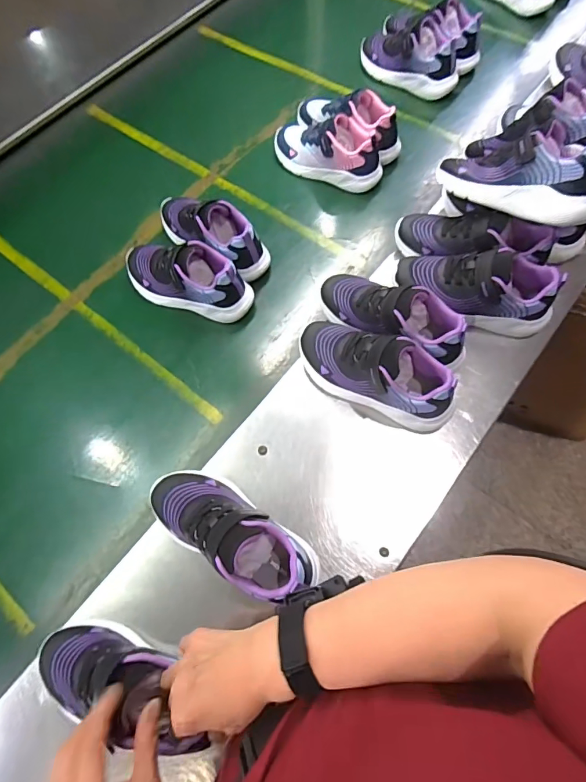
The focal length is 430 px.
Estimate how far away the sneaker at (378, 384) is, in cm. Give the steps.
Opposite edges: (300, 337), (454, 406)
Real size across the line of sight ~ 21.8 cm
Size in pixels = sqrt((454 - 300)**2 + (406 - 337)**2) = 169 px
Depth = focal length * real size / size in pixels = 430 * 21.8 / 169 = 55.5 cm
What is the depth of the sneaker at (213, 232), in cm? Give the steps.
Opposite edges: (161, 203), (270, 262)
Real size across the line of sight ~ 20.3 cm
Size in pixels = sqrt((270 - 161)**2 + (262 - 203)**2) = 124 px
Depth = focal length * real size / size in pixels = 430 * 20.3 / 124 = 70.4 cm
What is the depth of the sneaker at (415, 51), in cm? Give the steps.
Opposite edges: (360, 56), (455, 56)
Real size across the line of sight ~ 19.2 cm
Size in pixels = 455 - 360 = 95 px
Depth = focal length * real size / size in pixels = 430 * 19.2 / 95 = 86.9 cm
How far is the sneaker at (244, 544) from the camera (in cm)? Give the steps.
Opposite edges: (161, 477), (303, 588)
Real size across the line of sight ~ 20.3 cm
Size in pixels = sqrt((303 - 161)**2 + (588 - 477)**2) = 180 px
Depth = focal length * real size / size in pixels = 430 * 20.3 / 180 = 48.5 cm
